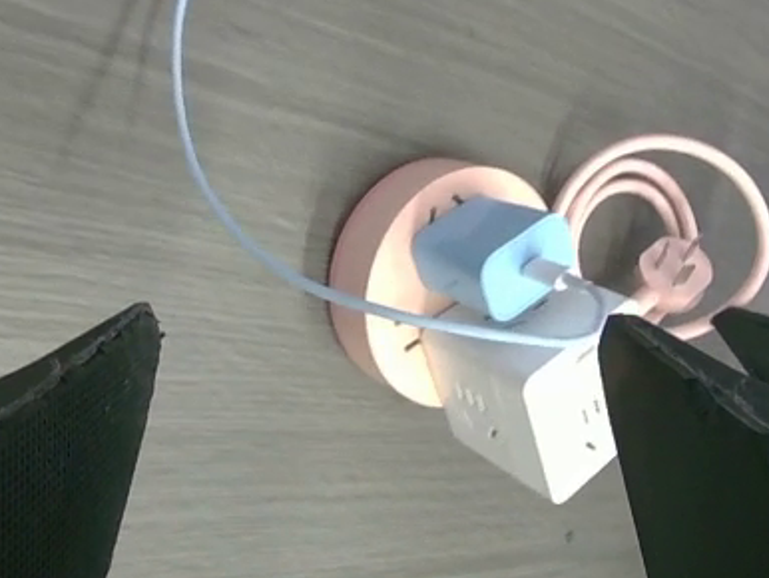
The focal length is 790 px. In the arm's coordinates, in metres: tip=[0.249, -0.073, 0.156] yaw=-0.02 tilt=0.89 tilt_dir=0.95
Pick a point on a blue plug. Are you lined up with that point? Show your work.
Blue plug: pixel (473, 252)
Spot straight below the gripper: (141, 213)
Offset right in the picture ~ 0.097 m
Offset up in the picture ~ -0.016 m
Picture right, in the arm's axes = (cos(yaw), sin(yaw)) = (cos(-0.02), sin(-0.02)) = (1.000, -0.020)
Picture up, in the arm's axes = (-sin(yaw), cos(yaw)) = (0.020, 1.000)
Move = offset right * picture right + offset up * picture up = 0.097 * (1.000, -0.020) + (-0.016) * (0.020, 1.000) = (0.097, -0.018) m
Goal = tip + move = (0.249, -0.073) + (0.097, -0.018) = (0.346, -0.091) m
Length of the move = sqrt(0.097**2 + (-0.018)**2) = 0.099 m
Lined up (within 0.02 m)? 0.099 >= 0.02, so no
